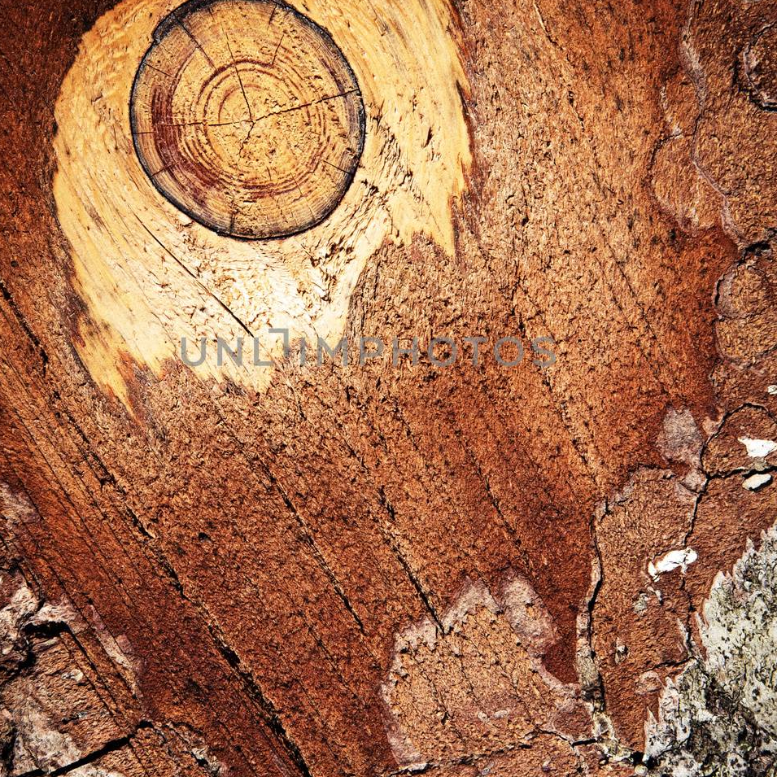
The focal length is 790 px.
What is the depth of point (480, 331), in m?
0.099
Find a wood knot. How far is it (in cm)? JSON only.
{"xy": [247, 115], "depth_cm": 9.5}
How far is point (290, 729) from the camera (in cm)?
10.0
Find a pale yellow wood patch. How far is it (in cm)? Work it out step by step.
Location: (258, 277)
Edge pixels: (78, 344), (449, 15)
Size in pixels = √((449 − 78)² + (344 − 15)²) = 496 px
Actual size ≈ 6.0 cm
Depth = focal length × actual size ÷ size in pixels = 790 × 6.0 ÷ 496 = 9.6 cm
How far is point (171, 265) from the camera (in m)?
0.097
